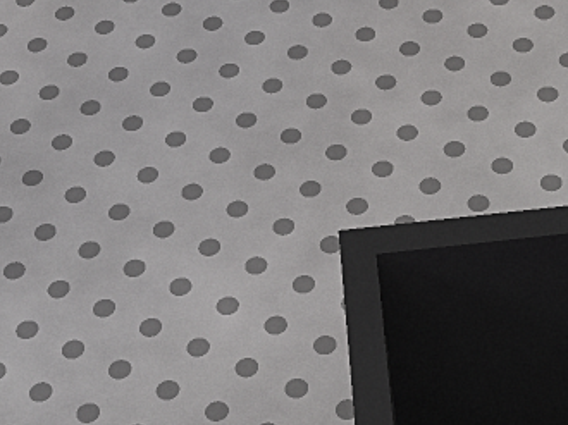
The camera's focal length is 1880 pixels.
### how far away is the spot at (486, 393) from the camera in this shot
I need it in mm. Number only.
636

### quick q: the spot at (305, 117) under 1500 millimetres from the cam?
Yes.

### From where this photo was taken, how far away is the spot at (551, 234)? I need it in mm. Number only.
573

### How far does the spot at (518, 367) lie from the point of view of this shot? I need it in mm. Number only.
626

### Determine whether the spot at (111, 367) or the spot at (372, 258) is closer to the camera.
spot at (372, 258)

